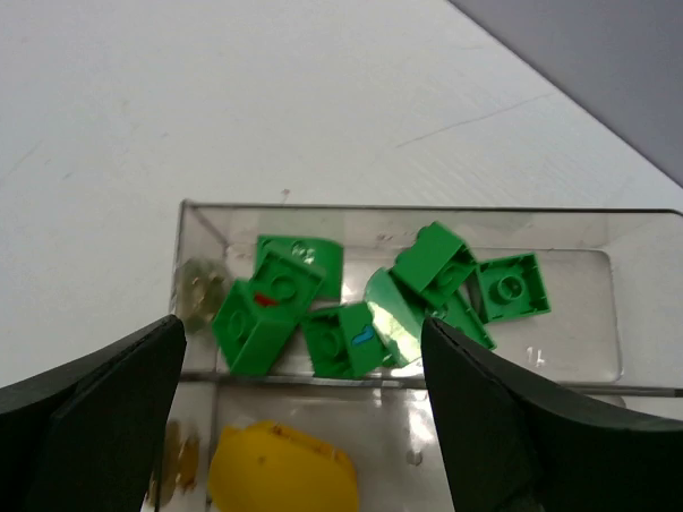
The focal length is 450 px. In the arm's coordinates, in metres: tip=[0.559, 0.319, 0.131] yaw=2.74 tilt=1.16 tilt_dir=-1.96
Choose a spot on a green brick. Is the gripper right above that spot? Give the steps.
Green brick: at (508, 286)
Going straight down, the gripper lands at: (314, 350)
Offset right in the image ≈ 0.101 m
Offset up in the image ≈ 0.034 m
Image right, in the arm's axes = (cos(yaw), sin(yaw)) = (cos(2.74), sin(2.74)) = (-0.920, 0.391)
Image up, in the arm's axes = (-sin(yaw), cos(yaw)) = (-0.391, -0.920)
Move = offset right * image right + offset up * image up = 0.101 * (-0.920, 0.391) + 0.034 * (-0.391, -0.920) = (-0.106, 0.008) m
Goal = tip + move = (0.559, 0.319) + (-0.106, 0.008) = (0.453, 0.327) m
Distance to move = sqrt((-0.106)^2 + 0.008^2) = 0.106 m
Lined up (within 0.02 m)? 0.106 >= 0.02, so no
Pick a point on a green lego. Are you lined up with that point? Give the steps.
Green lego: at (250, 331)
Going straight down, the gripper lands at: (314, 350)
Offset right in the image ≈ -0.028 m
Offset up in the image ≈ 0.007 m
Image right, in the arm's axes = (cos(yaw), sin(yaw)) = (cos(2.74), sin(2.74)) = (-0.920, 0.391)
Image up, in the arm's axes = (-sin(yaw), cos(yaw)) = (-0.391, -0.920)
Move = offset right * image right + offset up * image up = -0.028 * (-0.920, 0.391) + 0.007 * (-0.391, -0.920) = (0.023, -0.017) m
Goal = tip + move = (0.559, 0.319) + (0.023, -0.017) = (0.582, 0.302) m
Distance to move = sqrt(0.023^2 + (-0.017)^2) = 0.029 m
Lined up (within 0.02 m)? 0.029 >= 0.02, so no
